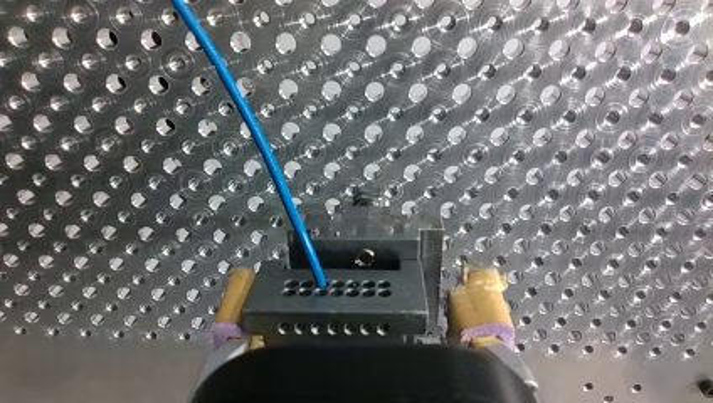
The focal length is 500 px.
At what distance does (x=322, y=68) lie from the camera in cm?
23.0

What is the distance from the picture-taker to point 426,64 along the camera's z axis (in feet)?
0.746

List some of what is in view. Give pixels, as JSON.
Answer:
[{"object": "blue cable", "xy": [259, 140]}, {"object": "grey connector", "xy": [337, 306]}, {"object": "small metal holder", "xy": [396, 247]}]

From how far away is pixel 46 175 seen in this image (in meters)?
0.259

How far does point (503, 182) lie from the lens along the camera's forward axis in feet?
0.828

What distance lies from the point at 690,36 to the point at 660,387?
21.1 centimetres

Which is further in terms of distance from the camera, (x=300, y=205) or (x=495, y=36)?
(x=300, y=205)

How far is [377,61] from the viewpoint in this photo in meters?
0.227

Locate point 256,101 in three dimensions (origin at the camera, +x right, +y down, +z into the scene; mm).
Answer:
(-48, -54, 237)

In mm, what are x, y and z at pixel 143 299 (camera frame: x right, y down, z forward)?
(-124, 49, 294)

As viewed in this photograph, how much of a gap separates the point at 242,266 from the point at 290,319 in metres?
0.165

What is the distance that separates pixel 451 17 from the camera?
8.58 inches

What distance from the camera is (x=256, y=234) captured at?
0.271 meters

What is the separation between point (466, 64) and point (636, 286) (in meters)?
0.158

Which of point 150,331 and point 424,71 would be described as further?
point 150,331

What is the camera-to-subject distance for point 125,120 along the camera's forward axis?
0.244 m

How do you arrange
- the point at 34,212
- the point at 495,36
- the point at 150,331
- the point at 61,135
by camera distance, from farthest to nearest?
the point at 150,331
the point at 34,212
the point at 61,135
the point at 495,36

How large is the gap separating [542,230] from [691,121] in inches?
3.28
